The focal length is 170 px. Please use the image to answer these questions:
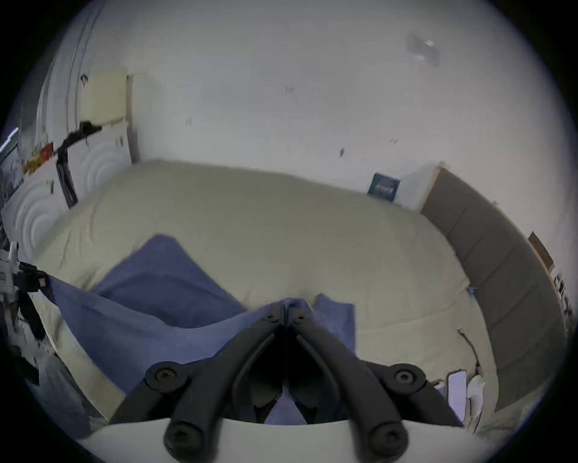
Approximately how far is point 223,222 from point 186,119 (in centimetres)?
90.3

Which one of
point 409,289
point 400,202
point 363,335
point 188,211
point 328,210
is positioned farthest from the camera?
point 400,202

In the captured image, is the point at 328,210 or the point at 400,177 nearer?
the point at 328,210

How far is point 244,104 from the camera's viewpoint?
2.526 ft

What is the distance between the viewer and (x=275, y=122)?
815 millimetres

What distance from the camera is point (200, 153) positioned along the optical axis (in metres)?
0.982

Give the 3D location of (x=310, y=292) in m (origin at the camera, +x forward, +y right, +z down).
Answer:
(0.379, 0.049, 0.139)

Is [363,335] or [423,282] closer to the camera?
[363,335]

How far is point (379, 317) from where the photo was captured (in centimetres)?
33.4

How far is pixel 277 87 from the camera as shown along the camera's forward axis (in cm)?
69.4

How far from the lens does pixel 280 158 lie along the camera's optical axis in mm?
933

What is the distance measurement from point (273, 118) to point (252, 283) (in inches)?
33.55

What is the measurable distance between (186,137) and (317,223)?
1055mm

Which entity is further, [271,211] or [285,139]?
[285,139]

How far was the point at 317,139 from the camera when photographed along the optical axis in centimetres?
83.5

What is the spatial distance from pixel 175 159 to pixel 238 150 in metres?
0.553

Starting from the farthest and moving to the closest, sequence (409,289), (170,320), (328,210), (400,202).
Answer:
(400,202)
(328,210)
(409,289)
(170,320)

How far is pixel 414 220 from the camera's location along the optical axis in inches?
29.27

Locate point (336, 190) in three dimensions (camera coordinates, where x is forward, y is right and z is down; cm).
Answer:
(91.1, 26.3, -22.9)

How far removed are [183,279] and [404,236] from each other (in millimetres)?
775

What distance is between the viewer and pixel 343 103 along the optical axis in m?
0.694

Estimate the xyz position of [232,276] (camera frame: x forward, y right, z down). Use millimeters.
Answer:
(382, -134, 105)
